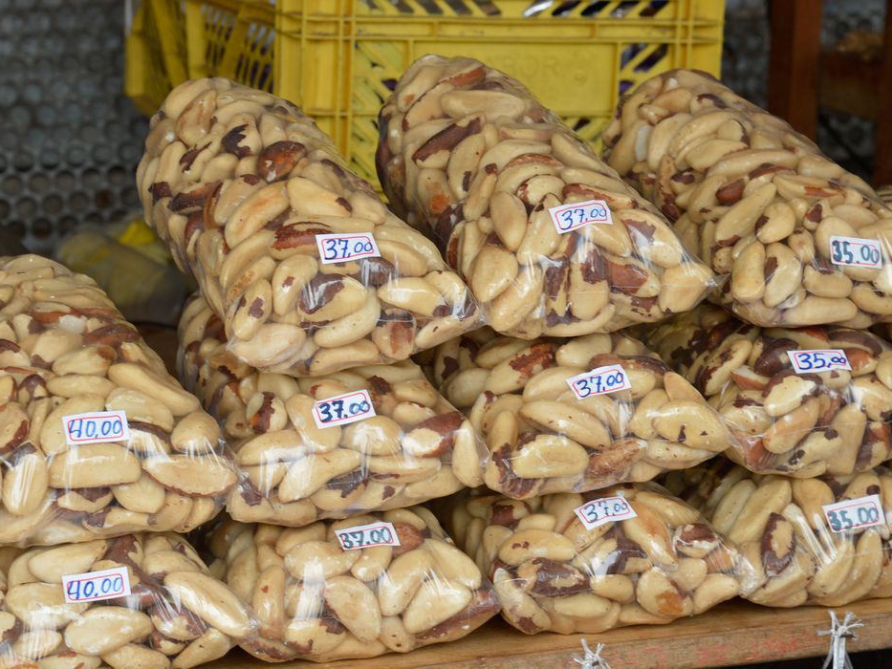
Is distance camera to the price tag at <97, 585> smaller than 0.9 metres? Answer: no
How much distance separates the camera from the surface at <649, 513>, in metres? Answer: ~1.255 metres
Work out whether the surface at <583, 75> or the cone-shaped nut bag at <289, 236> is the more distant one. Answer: the surface at <583, 75>
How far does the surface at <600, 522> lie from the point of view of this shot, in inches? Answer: ~48.9 inches
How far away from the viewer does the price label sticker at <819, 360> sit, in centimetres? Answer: ~126.9 centimetres
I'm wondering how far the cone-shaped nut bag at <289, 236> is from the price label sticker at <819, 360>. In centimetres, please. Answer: ~33.3 centimetres
